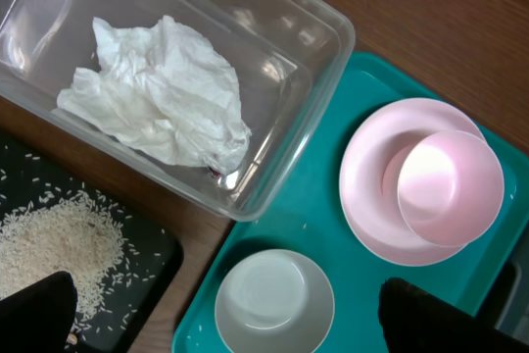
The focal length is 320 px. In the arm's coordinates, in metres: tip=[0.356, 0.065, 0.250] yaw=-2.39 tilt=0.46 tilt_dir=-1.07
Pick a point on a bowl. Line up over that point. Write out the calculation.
Bowl: at (272, 294)
Spot straight below the gripper: (199, 204)
Offset right in the picture: about 0.083 m
Offset up in the picture: about -0.101 m
Picture right, in the arm's axes = (cos(yaw), sin(yaw)) = (cos(-2.39), sin(-2.39)) = (-0.731, -0.683)
Picture up, in the arm's axes = (-sin(yaw), cos(yaw)) = (0.683, -0.731)
Move = offset right * picture right + offset up * picture up = 0.083 * (-0.731, -0.683) + (-0.101) * (0.683, -0.731) = (-0.130, 0.017) m
Goal = tip + move = (0.356, 0.065) + (-0.130, 0.017) = (0.226, 0.082) m
Distance to move = sqrt((-0.130)^2 + 0.017^2) = 0.131 m
Lined up to begin with (within 0.02 m)? 0.131 >= 0.02, so no
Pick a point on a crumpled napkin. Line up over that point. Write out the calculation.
Crumpled napkin: at (159, 93)
Spot straight below the gripper: (199, 204)
Offset right in the picture: about -0.039 m
Offset up in the picture: about 0.106 m
Picture right, in the arm's axes = (cos(yaw), sin(yaw)) = (cos(-2.39), sin(-2.39)) = (-0.731, -0.683)
Picture up, in the arm's axes = (-sin(yaw), cos(yaw)) = (0.683, -0.731)
Move = offset right * picture right + offset up * picture up = -0.039 * (-0.731, -0.683) + 0.106 * (0.683, -0.731) = (0.101, -0.051) m
Goal = tip + move = (0.356, 0.065) + (0.101, -0.051) = (0.457, 0.014) m
Distance to move = sqrt(0.101^2 + (-0.051)^2) = 0.113 m
Lined up to begin with (within 0.02 m)? 0.113 >= 0.02, so no
